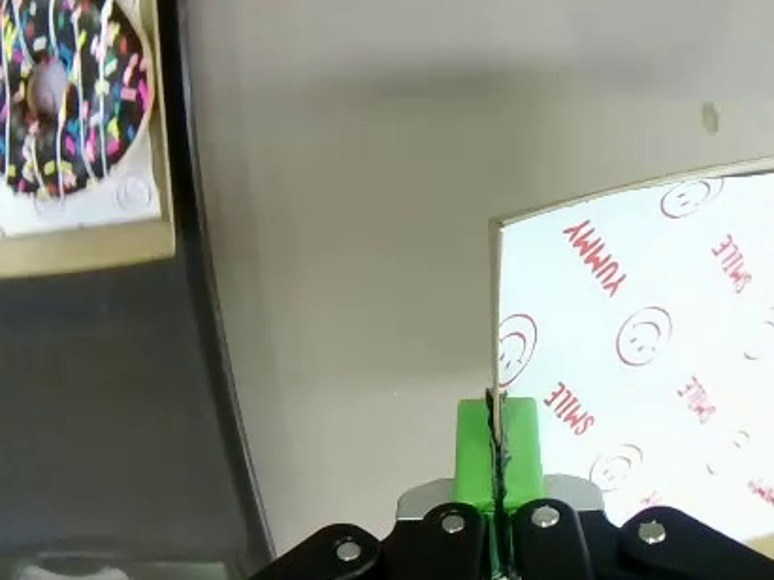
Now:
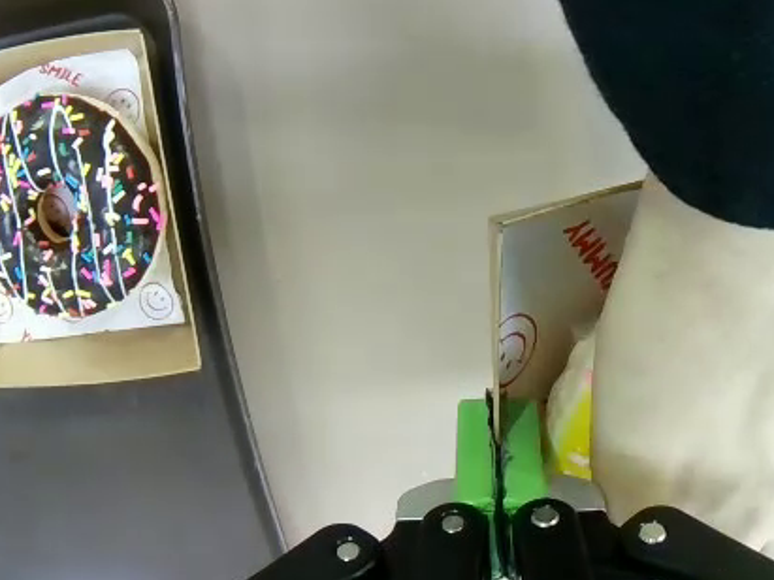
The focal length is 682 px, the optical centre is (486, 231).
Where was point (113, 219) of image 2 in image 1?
[103, 90]
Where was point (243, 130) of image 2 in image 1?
[235, 26]
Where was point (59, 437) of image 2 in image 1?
[23, 349]
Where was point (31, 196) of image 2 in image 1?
[23, 71]
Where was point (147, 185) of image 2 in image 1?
[139, 60]
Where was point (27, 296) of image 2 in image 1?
[8, 171]
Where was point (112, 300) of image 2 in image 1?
[92, 176]
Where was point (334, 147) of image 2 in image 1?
[321, 45]
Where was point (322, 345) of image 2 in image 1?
[299, 248]
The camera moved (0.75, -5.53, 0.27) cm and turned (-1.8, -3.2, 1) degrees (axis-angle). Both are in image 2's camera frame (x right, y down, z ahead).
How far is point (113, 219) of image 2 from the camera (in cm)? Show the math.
Match in image 1: (103, 90)
Lens distortion: too large to triangulate
Depth by eye ~ 23.9 cm
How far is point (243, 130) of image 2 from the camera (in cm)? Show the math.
Match in image 1: (235, 26)
Lens distortion: too large to triangulate
Depth by eye ~ 28.2 cm
